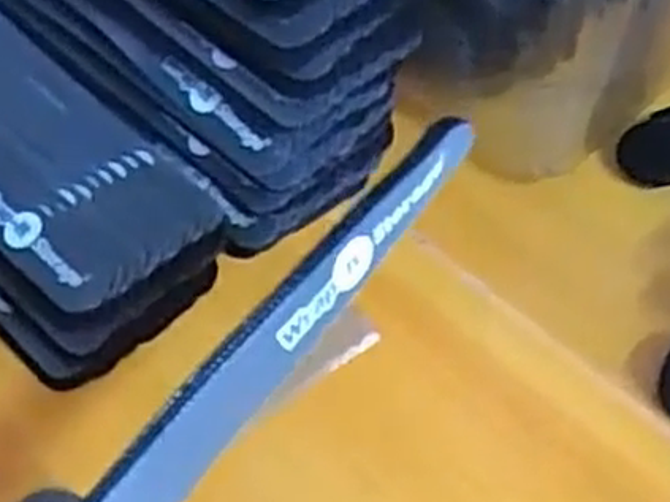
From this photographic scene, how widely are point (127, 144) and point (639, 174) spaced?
8.02 inches

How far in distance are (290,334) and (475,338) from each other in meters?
0.174

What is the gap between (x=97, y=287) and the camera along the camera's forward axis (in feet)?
1.147

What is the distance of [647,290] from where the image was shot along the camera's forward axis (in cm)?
42.1

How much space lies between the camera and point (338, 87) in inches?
14.93

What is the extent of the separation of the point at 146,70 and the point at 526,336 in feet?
0.571

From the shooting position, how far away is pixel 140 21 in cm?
41.3

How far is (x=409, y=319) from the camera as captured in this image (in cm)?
40.6

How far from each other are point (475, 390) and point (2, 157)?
185 mm

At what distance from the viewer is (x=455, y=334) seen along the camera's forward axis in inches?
15.83

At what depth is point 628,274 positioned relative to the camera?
424mm

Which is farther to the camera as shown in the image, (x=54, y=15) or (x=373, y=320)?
(x=54, y=15)

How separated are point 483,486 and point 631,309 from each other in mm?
94

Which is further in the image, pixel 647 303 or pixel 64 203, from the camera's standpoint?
pixel 647 303

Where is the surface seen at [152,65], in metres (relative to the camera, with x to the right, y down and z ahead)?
(-0.070, -0.071, 0.415)

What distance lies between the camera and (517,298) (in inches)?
16.32

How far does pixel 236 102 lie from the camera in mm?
391

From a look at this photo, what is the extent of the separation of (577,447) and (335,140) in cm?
13.4

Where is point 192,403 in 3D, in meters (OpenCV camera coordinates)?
(-0.029, 0.030, 0.224)

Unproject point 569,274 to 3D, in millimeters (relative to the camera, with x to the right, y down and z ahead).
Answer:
(88, 8, 422)

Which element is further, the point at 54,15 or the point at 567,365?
the point at 54,15
